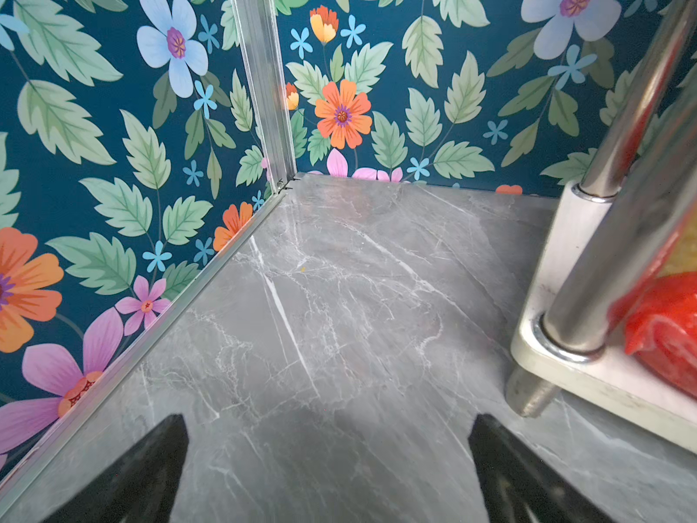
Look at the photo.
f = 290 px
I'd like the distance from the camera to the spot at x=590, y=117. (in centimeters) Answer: 35.1cm
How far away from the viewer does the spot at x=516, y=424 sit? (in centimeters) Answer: 18.6cm
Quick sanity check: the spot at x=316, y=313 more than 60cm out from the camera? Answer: nope
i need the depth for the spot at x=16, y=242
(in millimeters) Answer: 200mm
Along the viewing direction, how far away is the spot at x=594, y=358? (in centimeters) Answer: 14.4cm
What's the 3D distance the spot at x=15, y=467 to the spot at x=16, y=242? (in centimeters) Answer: 17.0cm
